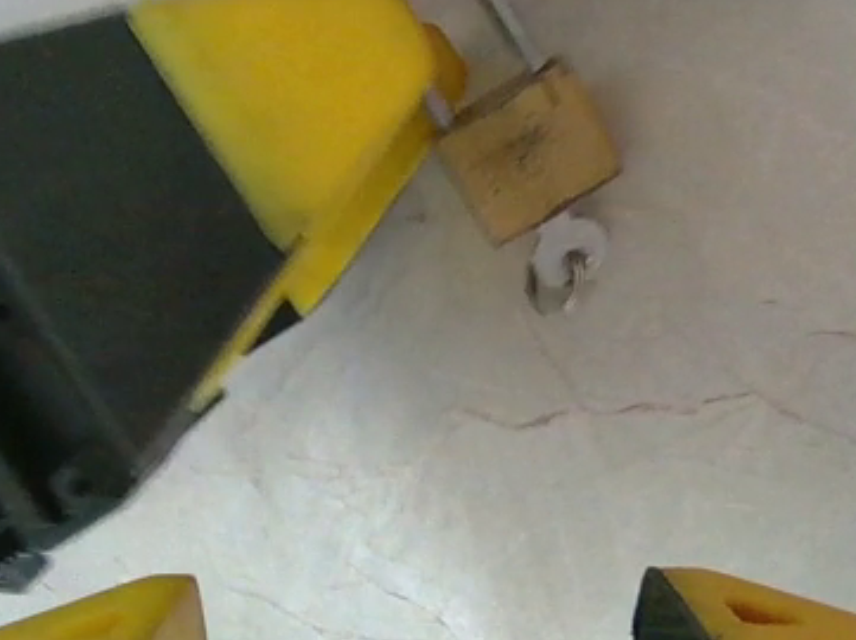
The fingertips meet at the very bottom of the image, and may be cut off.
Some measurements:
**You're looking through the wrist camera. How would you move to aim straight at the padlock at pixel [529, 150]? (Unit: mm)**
23 millimeters right / 12 millimeters up

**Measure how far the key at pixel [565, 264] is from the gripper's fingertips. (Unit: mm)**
115 millimeters

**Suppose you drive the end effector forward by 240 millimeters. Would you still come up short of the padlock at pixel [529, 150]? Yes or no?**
no

